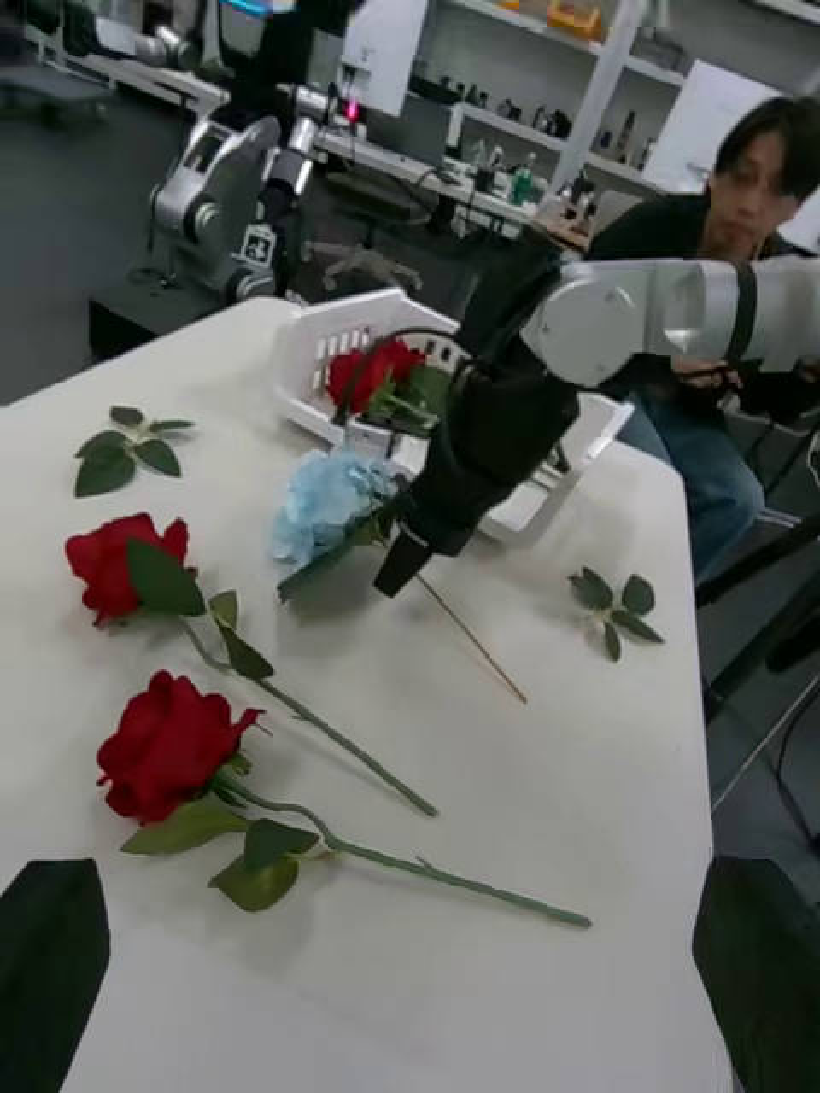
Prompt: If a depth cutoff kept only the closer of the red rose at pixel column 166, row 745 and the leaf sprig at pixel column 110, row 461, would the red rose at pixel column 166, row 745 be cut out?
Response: no

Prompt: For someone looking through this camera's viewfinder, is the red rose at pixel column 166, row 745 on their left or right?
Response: left

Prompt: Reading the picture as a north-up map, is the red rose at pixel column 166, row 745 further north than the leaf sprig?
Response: no

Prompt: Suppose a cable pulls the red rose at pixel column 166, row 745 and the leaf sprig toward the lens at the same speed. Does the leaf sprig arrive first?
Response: no

